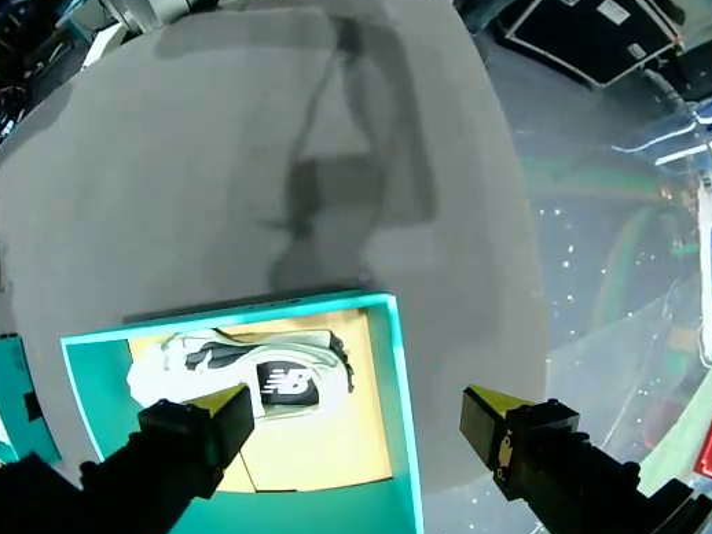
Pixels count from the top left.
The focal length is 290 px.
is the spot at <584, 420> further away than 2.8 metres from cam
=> nope
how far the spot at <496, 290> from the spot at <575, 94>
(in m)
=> 2.04
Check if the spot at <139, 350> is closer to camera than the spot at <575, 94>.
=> yep
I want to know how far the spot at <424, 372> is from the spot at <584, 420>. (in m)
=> 1.71
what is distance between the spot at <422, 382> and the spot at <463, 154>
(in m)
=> 0.34
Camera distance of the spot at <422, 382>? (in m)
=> 0.37
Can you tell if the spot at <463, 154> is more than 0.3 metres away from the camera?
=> yep
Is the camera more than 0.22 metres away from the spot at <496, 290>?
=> yep
